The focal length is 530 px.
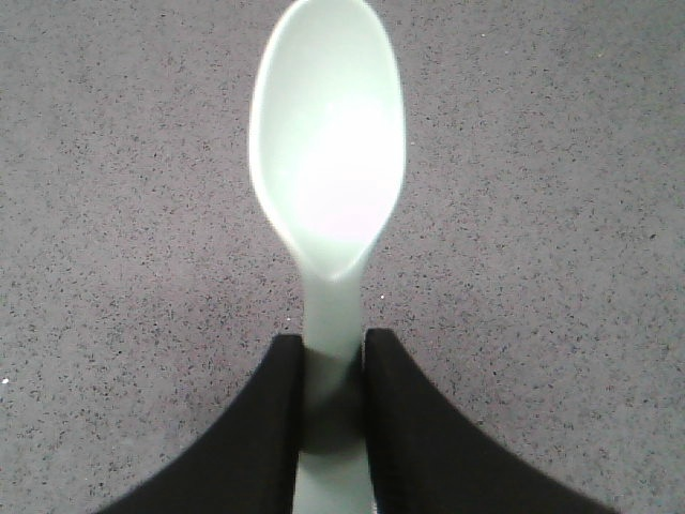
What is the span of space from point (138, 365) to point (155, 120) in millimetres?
215

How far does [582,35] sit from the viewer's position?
52.9cm

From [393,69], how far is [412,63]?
0.423 m

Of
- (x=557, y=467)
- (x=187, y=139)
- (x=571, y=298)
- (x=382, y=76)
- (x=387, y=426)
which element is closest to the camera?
(x=387, y=426)

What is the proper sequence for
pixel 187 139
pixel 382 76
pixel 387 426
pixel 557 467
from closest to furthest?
pixel 387 426
pixel 382 76
pixel 557 467
pixel 187 139

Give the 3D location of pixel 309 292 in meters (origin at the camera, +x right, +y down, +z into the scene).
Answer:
(-0.005, 0.013, 0.115)

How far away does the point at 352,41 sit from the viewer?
10.8cm

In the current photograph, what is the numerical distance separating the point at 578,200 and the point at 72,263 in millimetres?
418

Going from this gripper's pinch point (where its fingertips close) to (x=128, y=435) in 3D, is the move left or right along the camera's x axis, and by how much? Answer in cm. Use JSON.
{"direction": "left", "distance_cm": 14.1}

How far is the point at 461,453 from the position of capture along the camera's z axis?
0.071m

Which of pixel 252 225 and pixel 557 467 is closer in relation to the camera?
pixel 557 467

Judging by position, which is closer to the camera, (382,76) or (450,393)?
(382,76)

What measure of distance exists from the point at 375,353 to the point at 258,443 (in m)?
0.035

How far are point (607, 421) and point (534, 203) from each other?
176 mm

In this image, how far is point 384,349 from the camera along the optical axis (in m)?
0.104

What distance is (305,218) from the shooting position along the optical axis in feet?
0.349

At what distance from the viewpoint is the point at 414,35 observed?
1.714 ft

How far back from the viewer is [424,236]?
17.25 inches

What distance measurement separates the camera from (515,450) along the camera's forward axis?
37.6cm

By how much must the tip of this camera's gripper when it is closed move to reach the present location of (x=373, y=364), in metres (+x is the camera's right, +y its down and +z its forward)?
(0.008, -0.005, -0.019)

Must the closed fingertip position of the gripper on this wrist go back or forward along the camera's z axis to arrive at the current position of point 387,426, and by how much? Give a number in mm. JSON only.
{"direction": "back", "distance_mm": 34}

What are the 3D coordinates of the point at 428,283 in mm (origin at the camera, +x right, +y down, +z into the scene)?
(77, 40, 422)

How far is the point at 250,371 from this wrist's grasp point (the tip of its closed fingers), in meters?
0.285

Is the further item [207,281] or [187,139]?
[187,139]

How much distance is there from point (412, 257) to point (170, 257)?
194 mm

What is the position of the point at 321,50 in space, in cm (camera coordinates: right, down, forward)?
(-0.2, -3.7, 10.6)

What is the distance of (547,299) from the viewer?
0.420 m
